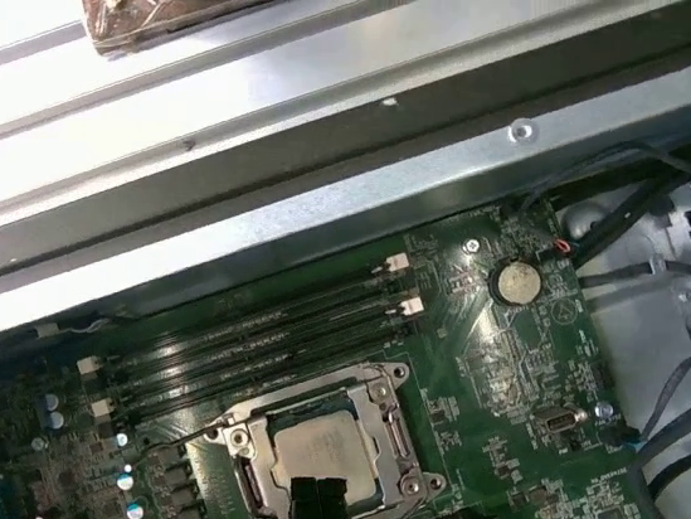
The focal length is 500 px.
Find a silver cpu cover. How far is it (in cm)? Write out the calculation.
Position in the image: (334, 425)
Endpoints: (242, 487), (406, 432)
Apparent size = √((406 - 242)² + (487 - 432)²) = 173 px
Real size ≈ 8.1 cm
Depth = focal length × real size / apparent size = 500 × 8.1 / 173 = 23.4 cm
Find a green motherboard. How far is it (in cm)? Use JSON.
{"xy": [105, 466], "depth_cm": 24.0}
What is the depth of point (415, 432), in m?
0.238
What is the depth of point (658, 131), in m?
0.194
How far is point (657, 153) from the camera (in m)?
0.212
